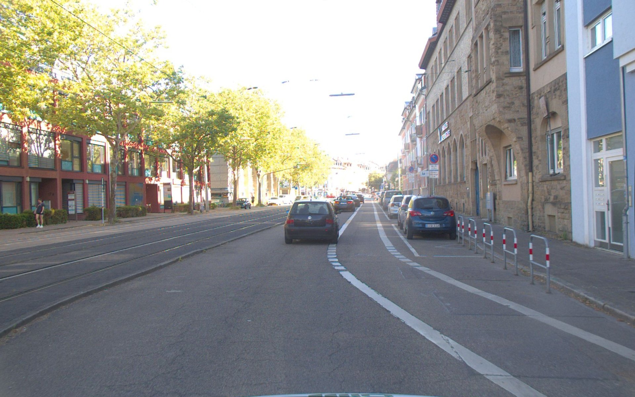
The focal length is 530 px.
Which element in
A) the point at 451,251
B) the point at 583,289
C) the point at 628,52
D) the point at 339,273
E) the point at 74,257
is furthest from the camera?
the point at 451,251

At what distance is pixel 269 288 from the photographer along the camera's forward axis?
8749mm

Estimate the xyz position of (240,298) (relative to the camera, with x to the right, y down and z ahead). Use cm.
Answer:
(-124, 147, 799)

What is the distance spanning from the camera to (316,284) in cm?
915

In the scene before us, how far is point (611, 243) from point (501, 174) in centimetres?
1000

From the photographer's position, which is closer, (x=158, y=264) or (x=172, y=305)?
(x=172, y=305)

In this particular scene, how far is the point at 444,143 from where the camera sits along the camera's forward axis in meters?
40.6

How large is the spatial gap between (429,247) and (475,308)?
26.8ft

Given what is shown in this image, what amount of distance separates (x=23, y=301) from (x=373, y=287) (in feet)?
17.1

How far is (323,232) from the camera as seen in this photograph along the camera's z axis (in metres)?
16.1

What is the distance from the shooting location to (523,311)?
7.05 m

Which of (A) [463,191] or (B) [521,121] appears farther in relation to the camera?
(A) [463,191]

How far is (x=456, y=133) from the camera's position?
35.1 m

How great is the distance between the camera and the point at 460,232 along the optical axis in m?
19.7

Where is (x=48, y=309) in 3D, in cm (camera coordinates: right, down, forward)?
(-361, 143, 703)

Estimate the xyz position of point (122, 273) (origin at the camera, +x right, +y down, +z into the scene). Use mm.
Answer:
(-3697, 1382, 9883)

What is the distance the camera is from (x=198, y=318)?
6.70 metres

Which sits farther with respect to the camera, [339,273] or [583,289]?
[339,273]

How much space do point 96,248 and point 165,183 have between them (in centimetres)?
4391

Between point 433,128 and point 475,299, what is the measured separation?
41.2 m

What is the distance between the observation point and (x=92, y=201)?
145 feet

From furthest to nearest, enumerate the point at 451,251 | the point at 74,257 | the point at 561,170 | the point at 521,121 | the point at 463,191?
the point at 463,191, the point at 521,121, the point at 561,170, the point at 451,251, the point at 74,257

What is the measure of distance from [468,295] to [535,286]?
1585mm
